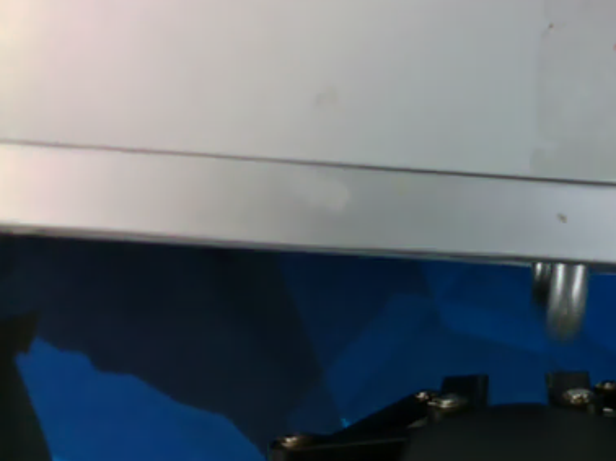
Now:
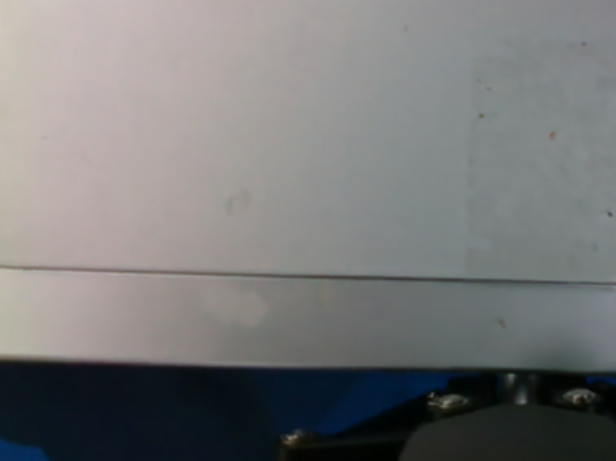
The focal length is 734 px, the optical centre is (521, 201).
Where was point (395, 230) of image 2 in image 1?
[466, 130]
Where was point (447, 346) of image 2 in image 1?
[512, 237]
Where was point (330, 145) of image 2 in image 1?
[408, 49]
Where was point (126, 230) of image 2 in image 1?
[219, 119]
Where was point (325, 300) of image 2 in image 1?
[401, 191]
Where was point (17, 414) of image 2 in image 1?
[61, 319]
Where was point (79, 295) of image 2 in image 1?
[176, 177]
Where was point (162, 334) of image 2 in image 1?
[252, 216]
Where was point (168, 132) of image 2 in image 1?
[258, 30]
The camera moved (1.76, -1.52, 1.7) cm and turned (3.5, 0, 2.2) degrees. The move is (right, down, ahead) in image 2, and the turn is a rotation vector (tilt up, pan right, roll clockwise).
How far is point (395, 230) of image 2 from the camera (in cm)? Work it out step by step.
In image 1: (466, 130)
Lens distortion: small
Corrected for the turn = (466, 130) rotated by (-3.5, 0, -2.2) degrees = (464, 177)
Shift in x = 464 − 395 = 69 px
Pixels from centre = 464 − 521 = -57 px
Depth = (focal length × move right − pixels from centre × move ahead) ÷ shift = (734 × 1.76 − (-57) × 1.7) ÷ 69 = (1291.84 − (-96.9)) ÷ 69 = 1388.74 ÷ 69 = 20.1 cm
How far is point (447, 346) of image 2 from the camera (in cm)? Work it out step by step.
In image 1: (512, 237)
Lens distortion: small
Corrected for the turn = (512, 237) rotated by (-3.5, 0, -2.2) degrees = (514, 282)
Shift in x = 514 − 447 = 67 px
Pixels from centre = 514 − 521 = -7 px
Depth = (focal length × move right − pixels from centre × move ahead) ÷ shift = (734 × 1.76 − (-7) × 1.7) ÷ 67 = (1291.84 − (-11.9)) ÷ 67 = 1303.74 ÷ 67 = 19.5 cm
